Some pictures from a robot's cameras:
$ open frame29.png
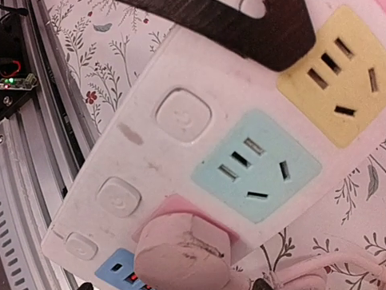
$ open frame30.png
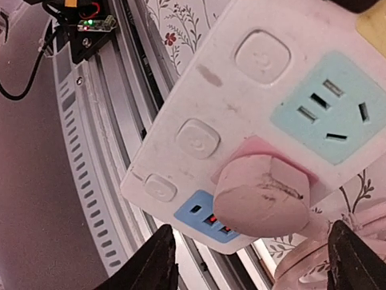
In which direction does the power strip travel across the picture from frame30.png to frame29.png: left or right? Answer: left
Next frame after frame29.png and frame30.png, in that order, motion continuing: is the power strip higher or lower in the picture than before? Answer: higher
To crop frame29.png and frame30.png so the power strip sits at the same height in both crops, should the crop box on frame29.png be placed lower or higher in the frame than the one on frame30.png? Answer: lower
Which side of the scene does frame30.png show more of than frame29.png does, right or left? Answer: left
